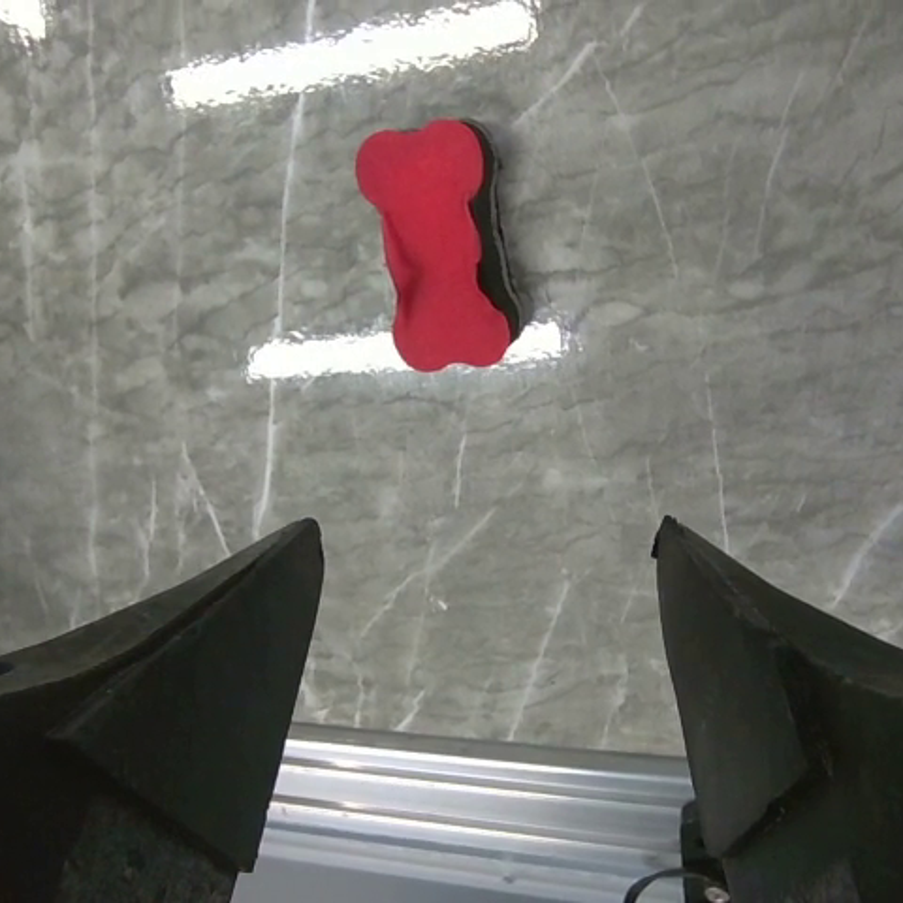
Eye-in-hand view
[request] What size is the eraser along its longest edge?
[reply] 6.9 centimeters.
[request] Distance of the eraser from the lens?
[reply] 21.7 centimeters.
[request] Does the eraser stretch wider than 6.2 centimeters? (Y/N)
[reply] N.
